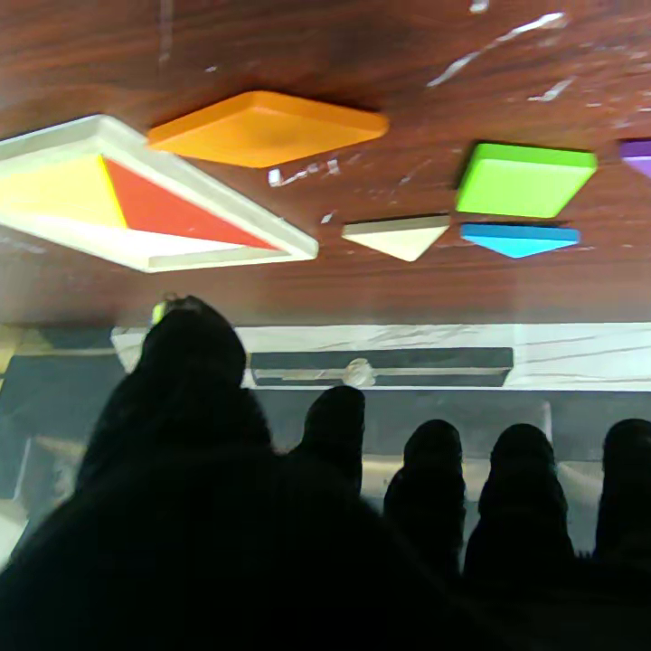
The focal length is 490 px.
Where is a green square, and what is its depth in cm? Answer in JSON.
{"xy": [521, 179], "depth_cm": 21.2}
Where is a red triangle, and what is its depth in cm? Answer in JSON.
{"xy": [155, 211], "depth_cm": 25.3}
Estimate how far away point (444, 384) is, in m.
0.62
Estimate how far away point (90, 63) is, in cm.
16.6
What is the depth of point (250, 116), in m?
0.18
